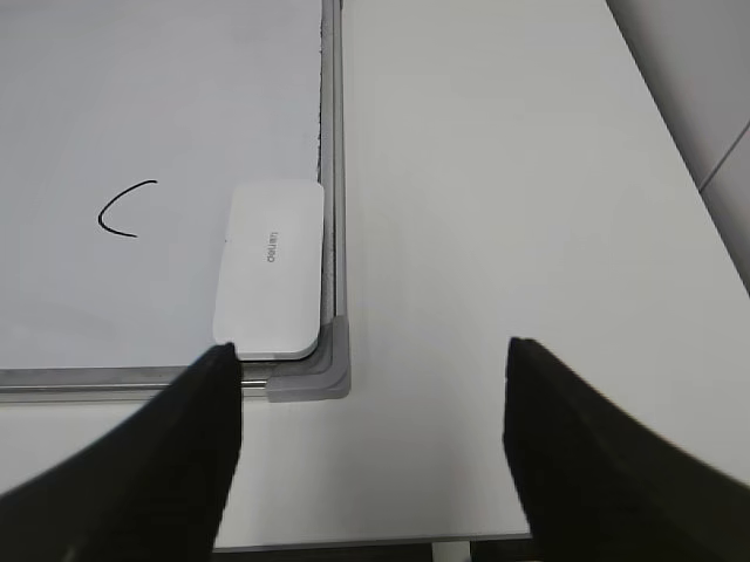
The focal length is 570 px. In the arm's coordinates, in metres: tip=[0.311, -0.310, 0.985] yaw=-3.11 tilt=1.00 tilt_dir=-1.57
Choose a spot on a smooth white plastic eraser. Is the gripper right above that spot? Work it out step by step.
Smooth white plastic eraser: at (266, 313)
Where the gripper would land: (346, 531)
Gap right in the image: about -0.048 m
Gap up in the image: about 0.112 m
Image right, in the arm's axes = (cos(yaw), sin(yaw)) = (cos(-3.11), sin(-3.11)) = (-1.000, -0.032)
Image up, in the arm's axes = (-sin(yaw), cos(yaw)) = (0.032, -1.000)
Move = gap right * image right + gap up * image up = -0.048 * (-1.000, -0.032) + 0.112 * (0.032, -1.000) = (0.052, -0.110) m
New position = tip + move = (0.311, -0.310) + (0.052, -0.110) = (0.363, -0.420) m
Distance to move = sqrt(0.052^2 + (-0.110)^2) = 0.122 m
Lined up (within 0.02 m)? 0.122 >= 0.02, so no
